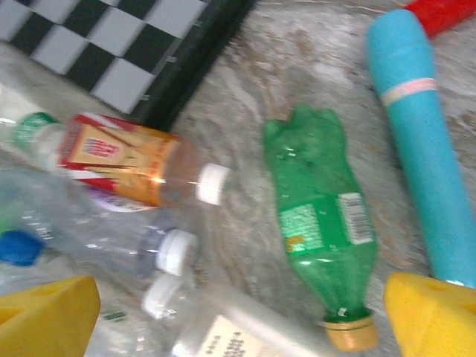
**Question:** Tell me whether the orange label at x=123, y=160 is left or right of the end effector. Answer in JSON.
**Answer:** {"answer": "left"}

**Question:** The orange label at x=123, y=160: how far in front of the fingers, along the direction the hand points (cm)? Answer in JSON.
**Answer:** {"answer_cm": 12.7}

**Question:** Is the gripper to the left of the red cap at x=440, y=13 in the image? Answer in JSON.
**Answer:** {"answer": true}

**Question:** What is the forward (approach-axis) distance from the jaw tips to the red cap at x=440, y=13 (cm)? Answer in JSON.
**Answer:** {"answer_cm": 20.0}

